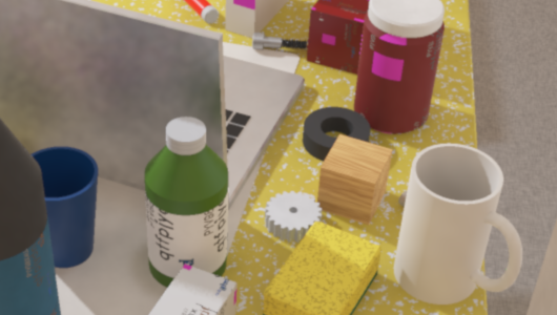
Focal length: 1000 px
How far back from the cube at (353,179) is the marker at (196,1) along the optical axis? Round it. 26 cm
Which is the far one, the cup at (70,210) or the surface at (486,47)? The surface at (486,47)
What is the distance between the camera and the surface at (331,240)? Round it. 83 cm
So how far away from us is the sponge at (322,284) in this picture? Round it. 80 cm
